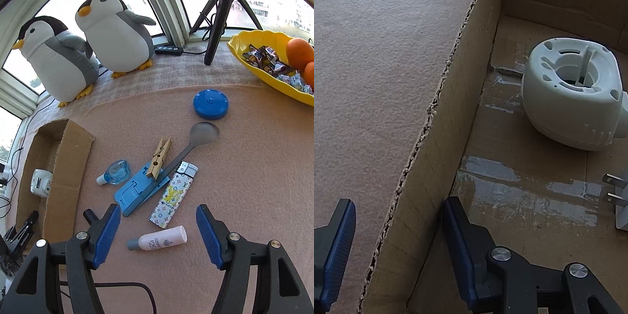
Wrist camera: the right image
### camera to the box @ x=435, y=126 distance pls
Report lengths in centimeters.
Around 9.3 centimeters.

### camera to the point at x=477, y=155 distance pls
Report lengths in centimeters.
Around 14.9 centimeters.

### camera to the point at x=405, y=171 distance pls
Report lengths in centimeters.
Around 7.8 centimeters.

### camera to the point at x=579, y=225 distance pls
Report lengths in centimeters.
Around 13.5 centimeters.

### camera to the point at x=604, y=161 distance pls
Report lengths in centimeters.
Around 15.7 centimeters.

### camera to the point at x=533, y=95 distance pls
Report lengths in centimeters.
Around 13.0 centimeters.

